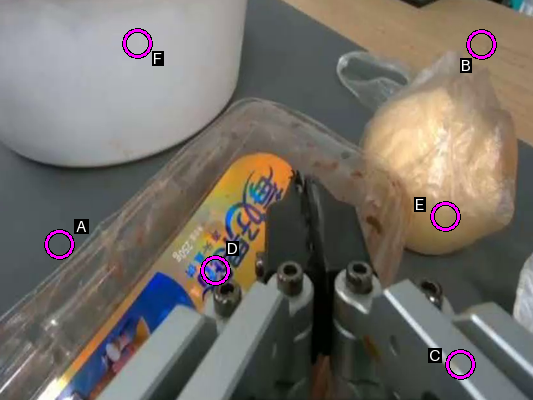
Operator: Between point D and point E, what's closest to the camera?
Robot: Point D.
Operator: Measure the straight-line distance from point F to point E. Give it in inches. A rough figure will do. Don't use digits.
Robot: Seven inches.
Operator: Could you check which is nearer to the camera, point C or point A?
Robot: Point C.
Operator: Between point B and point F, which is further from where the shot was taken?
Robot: Point B.
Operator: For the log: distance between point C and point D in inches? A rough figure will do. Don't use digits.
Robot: Four inches.
